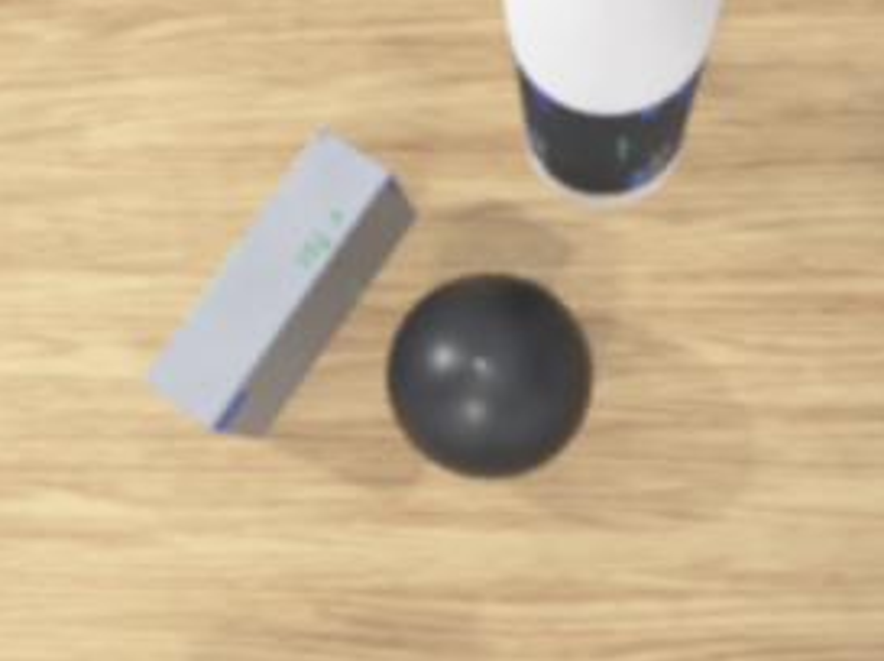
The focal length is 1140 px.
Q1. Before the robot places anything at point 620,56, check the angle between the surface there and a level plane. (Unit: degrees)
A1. 67

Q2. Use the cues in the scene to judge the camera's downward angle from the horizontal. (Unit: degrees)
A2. 79

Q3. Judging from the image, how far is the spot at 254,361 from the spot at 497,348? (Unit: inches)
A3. 3

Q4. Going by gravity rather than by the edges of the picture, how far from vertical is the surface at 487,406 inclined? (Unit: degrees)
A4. 68

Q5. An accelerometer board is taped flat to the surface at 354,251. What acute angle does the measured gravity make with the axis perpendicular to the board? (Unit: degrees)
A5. 89

